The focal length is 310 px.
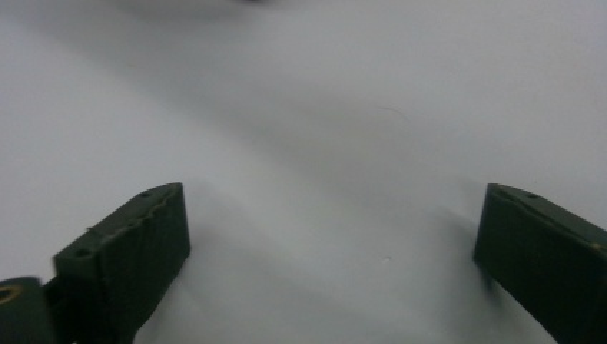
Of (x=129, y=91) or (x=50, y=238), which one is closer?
(x=50, y=238)

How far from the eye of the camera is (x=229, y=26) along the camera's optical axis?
146mm

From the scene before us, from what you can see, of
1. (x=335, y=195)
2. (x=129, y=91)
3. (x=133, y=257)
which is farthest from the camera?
(x=129, y=91)

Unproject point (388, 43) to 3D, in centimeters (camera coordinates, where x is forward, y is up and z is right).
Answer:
(14.1, 5.8, 3.9)

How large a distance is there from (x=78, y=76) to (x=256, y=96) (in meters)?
0.08

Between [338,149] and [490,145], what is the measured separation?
58 millimetres

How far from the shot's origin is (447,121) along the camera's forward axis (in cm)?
12.2

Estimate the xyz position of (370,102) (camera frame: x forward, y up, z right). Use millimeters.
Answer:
(125, 28, 27)

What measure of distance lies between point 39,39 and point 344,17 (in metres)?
0.14

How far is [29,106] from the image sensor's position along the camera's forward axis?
0.405ft

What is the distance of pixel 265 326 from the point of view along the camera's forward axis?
0.09 metres

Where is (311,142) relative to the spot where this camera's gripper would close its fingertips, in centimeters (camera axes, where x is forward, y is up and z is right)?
(0.4, 1.7, -0.6)

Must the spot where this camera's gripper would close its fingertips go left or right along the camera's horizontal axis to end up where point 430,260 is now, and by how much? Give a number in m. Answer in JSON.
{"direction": "right", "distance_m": 0.031}

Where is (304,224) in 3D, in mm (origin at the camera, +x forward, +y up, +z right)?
(102, -17, 0)

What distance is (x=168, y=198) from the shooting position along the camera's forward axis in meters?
0.07

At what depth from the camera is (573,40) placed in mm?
144

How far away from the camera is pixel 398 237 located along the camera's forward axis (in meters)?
0.10

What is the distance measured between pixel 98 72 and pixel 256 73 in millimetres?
68

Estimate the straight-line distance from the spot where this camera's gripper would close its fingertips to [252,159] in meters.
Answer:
0.03

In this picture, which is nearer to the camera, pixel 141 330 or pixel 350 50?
pixel 141 330

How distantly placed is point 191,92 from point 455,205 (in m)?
0.11

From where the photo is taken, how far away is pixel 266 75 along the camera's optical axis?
0.13 metres

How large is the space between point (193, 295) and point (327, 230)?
4.5 centimetres

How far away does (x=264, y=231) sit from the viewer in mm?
101

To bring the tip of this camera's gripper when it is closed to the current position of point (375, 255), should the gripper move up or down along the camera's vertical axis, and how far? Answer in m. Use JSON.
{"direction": "down", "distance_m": 0.020}

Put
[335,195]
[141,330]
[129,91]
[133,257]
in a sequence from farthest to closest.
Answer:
[129,91], [335,195], [141,330], [133,257]

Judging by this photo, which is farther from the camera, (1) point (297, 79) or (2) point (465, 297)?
(1) point (297, 79)
